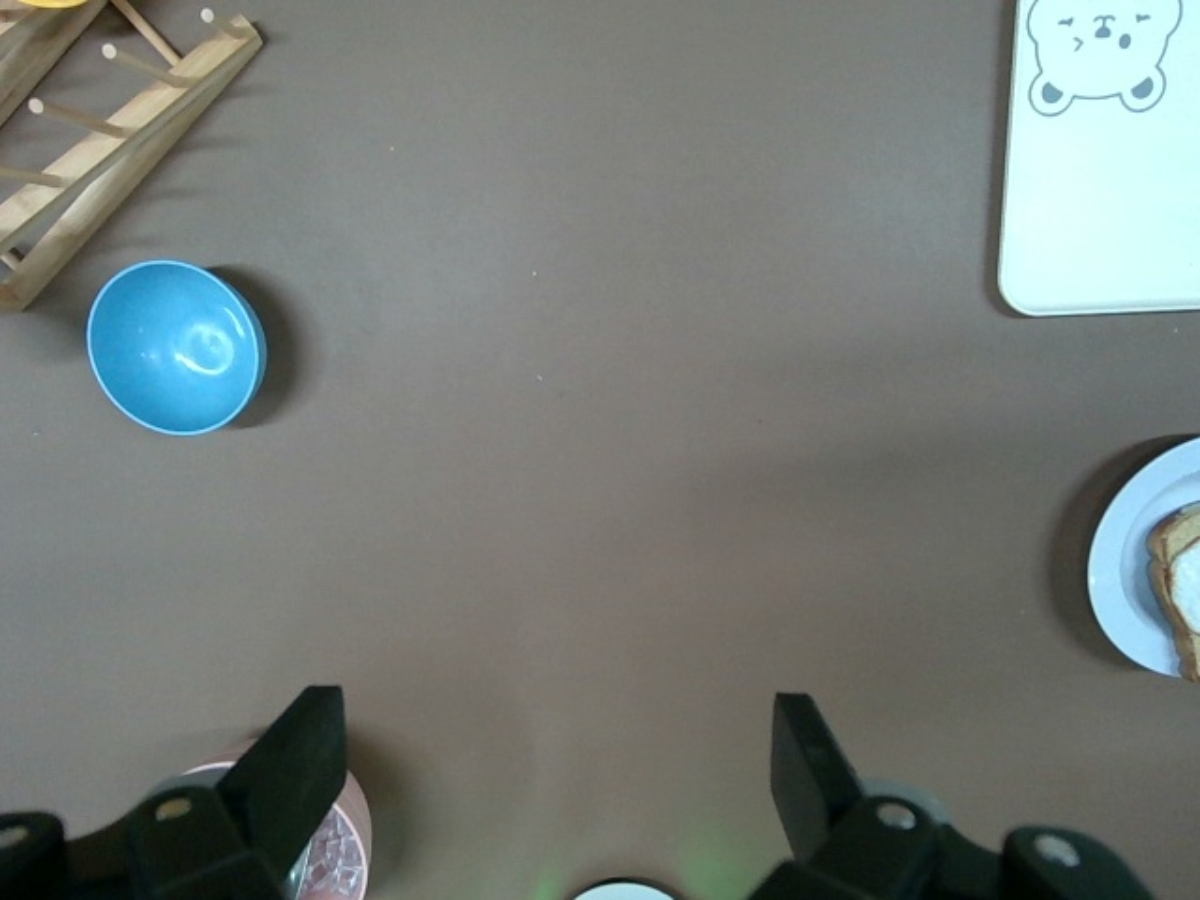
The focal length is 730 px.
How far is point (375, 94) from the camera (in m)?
0.574
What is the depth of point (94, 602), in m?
0.663
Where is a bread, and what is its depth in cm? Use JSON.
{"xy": [1172, 542], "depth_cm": 59.5}
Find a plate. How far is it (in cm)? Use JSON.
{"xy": [1127, 610], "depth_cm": 62.3}
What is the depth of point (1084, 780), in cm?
68.7
